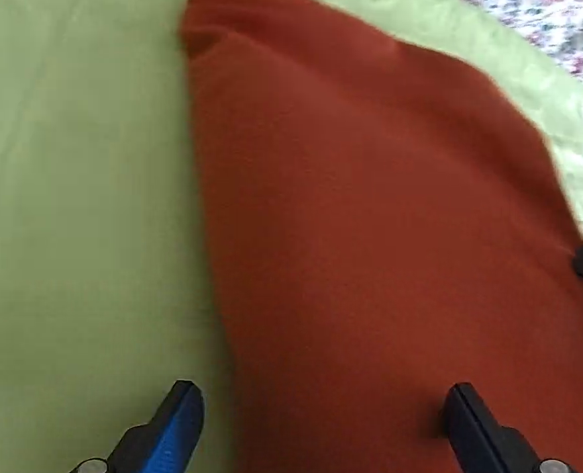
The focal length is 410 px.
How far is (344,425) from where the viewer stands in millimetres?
106

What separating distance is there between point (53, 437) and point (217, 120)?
0.131 meters

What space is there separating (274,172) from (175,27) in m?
0.130

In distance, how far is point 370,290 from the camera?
13.0cm

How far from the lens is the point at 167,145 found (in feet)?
0.566

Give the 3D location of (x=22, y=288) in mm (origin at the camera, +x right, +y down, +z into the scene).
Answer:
(-93, 15, 118)

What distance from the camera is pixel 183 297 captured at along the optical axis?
14.5 centimetres

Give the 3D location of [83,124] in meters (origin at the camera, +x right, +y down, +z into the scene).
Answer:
(-0.091, -0.050, 0.157)

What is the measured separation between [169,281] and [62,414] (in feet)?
0.204

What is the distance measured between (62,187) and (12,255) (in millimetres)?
33

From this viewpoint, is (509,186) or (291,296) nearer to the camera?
(291,296)

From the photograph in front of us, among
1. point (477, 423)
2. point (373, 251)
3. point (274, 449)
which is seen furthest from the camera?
point (373, 251)

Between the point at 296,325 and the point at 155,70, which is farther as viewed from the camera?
the point at 155,70

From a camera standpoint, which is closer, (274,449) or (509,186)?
(274,449)

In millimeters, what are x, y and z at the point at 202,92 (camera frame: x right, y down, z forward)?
(-40, -65, 172)

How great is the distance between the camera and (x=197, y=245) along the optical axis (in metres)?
0.158

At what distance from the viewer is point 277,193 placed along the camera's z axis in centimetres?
14.0

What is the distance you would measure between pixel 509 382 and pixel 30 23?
284 millimetres

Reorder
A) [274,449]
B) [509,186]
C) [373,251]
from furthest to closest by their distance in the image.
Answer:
[509,186]
[373,251]
[274,449]

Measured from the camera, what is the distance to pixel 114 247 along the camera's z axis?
14.2 cm

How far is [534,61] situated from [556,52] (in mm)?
96

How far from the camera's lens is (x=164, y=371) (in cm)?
12.9

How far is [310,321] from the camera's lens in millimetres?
120
